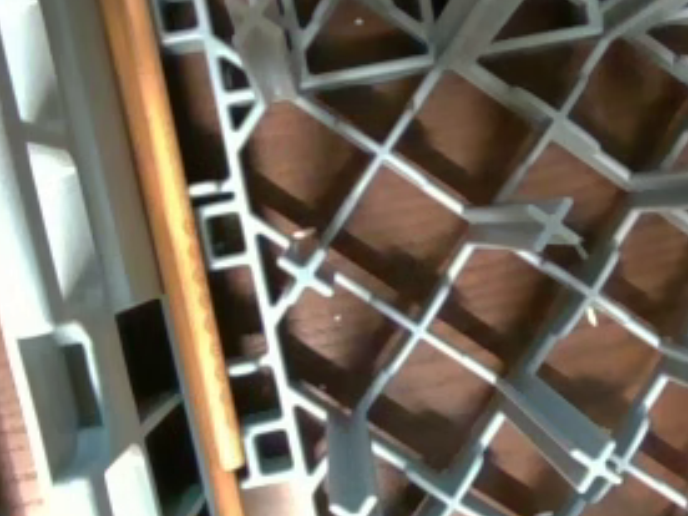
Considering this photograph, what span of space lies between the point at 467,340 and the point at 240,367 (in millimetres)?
74

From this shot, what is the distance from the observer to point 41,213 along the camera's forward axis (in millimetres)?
167

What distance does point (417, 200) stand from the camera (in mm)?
258

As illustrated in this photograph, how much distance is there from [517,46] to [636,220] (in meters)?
0.07

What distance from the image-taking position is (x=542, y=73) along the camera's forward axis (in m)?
0.25

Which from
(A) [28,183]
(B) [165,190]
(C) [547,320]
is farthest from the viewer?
(C) [547,320]

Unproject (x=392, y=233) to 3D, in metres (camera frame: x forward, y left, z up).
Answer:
(0.259, -0.016, 0.008)

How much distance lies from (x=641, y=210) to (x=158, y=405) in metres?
0.15

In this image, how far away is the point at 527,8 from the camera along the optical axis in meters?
0.25

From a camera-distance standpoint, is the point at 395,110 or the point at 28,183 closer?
the point at 28,183

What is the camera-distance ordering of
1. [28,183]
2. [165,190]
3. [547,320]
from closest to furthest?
[28,183], [165,190], [547,320]

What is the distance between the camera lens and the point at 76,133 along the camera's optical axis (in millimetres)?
196

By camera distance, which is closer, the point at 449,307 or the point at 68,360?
the point at 68,360

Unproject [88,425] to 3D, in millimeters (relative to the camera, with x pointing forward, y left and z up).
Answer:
(179, 55, -36)

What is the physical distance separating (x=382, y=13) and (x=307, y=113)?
0.04m

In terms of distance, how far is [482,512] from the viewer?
24.2 centimetres

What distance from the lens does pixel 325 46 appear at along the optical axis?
0.25 m

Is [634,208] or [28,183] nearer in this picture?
[28,183]

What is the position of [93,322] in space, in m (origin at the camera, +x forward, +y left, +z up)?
(0.184, 0.055, -0.015)

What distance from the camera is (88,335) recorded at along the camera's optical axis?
0.586 feet

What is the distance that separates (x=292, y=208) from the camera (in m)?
0.26

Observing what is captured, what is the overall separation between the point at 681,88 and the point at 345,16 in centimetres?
11.1
